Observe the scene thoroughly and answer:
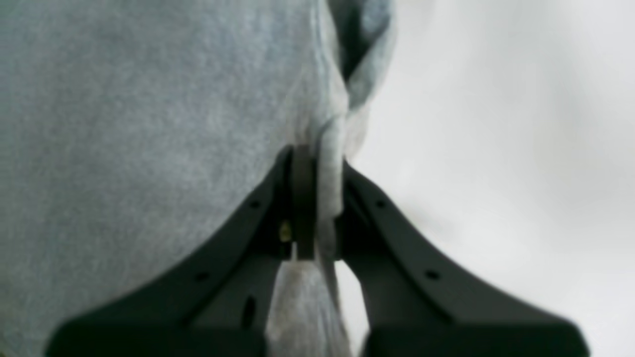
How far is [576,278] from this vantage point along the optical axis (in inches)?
5.47

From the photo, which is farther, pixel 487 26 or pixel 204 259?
pixel 487 26

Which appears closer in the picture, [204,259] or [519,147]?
[204,259]

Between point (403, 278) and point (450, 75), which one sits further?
point (450, 75)

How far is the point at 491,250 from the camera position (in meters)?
0.149

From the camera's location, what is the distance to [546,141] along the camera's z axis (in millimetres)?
141

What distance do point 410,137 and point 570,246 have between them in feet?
0.325

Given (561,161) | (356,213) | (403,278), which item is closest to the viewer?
(403,278)

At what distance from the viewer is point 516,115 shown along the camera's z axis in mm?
144

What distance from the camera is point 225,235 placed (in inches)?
2.77

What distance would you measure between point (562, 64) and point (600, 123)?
0.116ft

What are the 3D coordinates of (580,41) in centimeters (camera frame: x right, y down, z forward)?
(13.4, -7.0, 13.6)

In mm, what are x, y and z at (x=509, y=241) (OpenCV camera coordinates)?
(103, 34, 146)

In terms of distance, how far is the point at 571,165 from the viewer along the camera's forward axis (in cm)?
13.8

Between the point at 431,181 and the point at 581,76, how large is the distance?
90mm

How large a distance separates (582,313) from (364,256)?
0.472 feet

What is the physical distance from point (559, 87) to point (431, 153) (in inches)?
2.77

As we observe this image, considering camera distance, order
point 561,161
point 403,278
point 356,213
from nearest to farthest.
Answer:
point 403,278, point 356,213, point 561,161

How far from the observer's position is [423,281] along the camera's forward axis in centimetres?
5.6

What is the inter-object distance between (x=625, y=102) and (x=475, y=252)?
0.341ft

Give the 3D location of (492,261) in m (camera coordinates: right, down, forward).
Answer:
(0.096, 0.045, 0.149)

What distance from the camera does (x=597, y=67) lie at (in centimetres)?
13.5

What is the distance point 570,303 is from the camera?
14.0 centimetres
